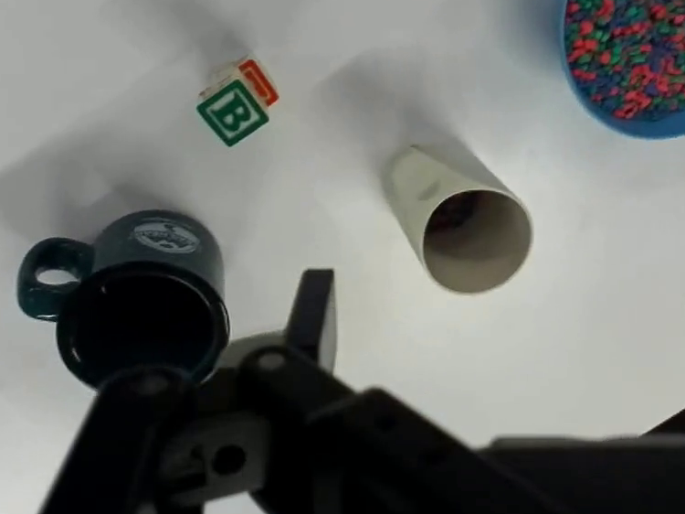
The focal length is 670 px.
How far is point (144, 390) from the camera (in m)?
0.105
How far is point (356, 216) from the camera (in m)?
0.522
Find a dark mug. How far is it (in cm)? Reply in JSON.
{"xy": [138, 311], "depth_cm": 47.2}
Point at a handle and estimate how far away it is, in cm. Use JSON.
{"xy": [57, 254], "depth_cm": 44.4}
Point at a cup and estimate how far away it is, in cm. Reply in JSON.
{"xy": [463, 218], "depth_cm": 51.5}
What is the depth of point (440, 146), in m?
0.515
